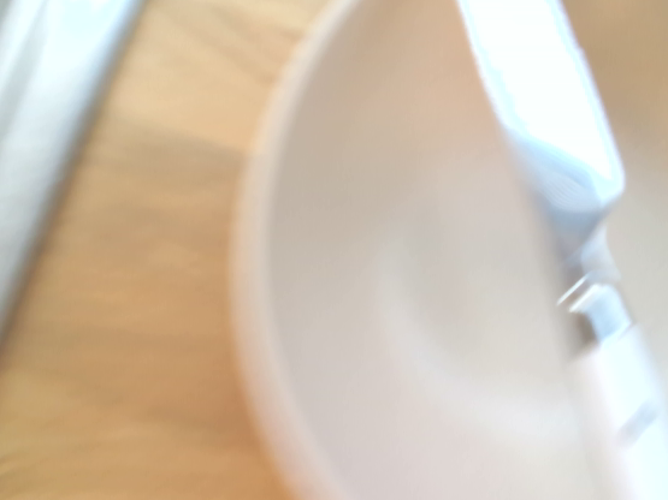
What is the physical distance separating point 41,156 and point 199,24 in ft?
0.25

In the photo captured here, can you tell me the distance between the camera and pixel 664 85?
0.26m

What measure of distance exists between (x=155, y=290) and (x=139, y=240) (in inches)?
0.76

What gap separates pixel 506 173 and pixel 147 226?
0.13 metres

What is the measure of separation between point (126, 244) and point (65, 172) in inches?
1.36

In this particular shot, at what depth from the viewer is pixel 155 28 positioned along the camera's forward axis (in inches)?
11.13

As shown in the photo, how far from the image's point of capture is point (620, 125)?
27.0 centimetres

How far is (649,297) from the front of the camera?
27.0 cm

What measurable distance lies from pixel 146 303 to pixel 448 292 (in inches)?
4.36

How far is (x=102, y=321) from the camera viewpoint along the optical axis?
0.27 metres

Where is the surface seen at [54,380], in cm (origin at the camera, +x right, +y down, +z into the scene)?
(-10.0, 4.7, 26.6)

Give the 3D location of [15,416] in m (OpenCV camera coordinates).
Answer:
(-0.113, 0.059, 0.265)

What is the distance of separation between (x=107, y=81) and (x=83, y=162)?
0.03 meters

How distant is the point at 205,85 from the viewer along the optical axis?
0.28 metres

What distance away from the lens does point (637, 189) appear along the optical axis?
0.27 meters

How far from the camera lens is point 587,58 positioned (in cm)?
26.2

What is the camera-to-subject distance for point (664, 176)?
0.27m

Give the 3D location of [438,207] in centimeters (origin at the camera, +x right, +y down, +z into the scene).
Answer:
(3.9, -1.6, 26.8)
